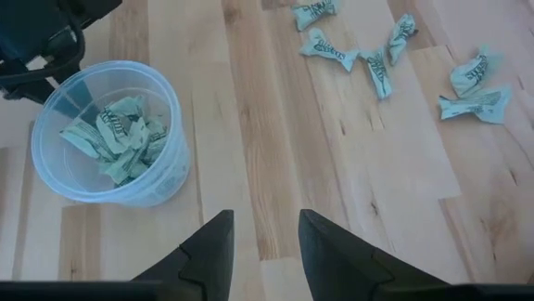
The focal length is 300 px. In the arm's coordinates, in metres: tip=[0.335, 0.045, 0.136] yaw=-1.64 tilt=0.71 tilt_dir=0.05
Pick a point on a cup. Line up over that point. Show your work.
Cup: pixel (112, 135)
Where the gripper would land: (268, 252)
Gap right in the picture ≈ -0.117 m
Gap up in the picture ≈ 0.082 m
Picture right, in the arm's axes = (cos(yaw), sin(yaw)) = (cos(-1.64), sin(-1.64)) = (-0.069, -0.998)
Picture up, in the arm's axes = (-sin(yaw), cos(yaw)) = (0.998, -0.069)
Move = gap right × picture right + gap up × picture up = -0.117 × (-0.069, -0.998) + 0.082 × (0.998, -0.069) = (0.090, 0.111) m
Goal = tip + move = (0.335, 0.045) + (0.090, 0.111) = (0.425, 0.156) m
Distance to move = √(0.090² + 0.111²) = 0.143 m
Already lined up (within 0.02 m)? 0.143 ≥ 0.02, so no
